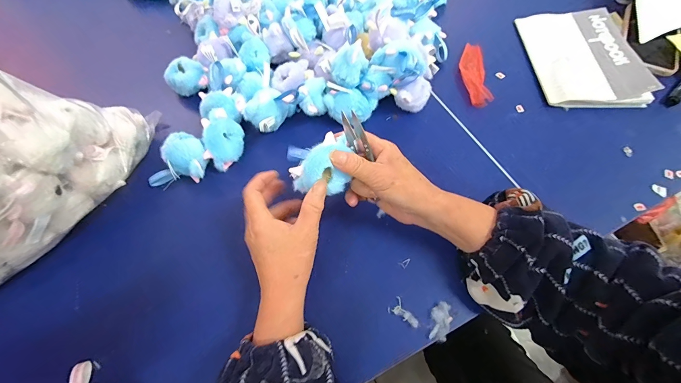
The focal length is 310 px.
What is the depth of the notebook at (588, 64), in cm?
49.3
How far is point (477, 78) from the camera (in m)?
0.48
